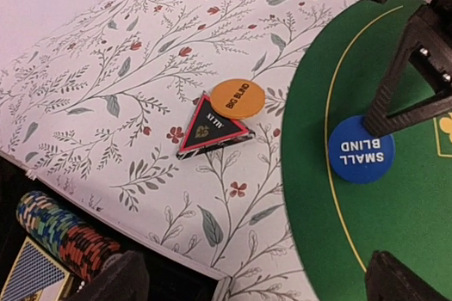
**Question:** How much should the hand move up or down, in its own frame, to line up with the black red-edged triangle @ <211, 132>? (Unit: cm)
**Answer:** down by 2.4 centimeters

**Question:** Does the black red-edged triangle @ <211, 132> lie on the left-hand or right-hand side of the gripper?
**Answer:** left

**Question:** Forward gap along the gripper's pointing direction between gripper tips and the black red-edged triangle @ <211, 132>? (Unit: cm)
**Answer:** approximately 15.2 centimeters

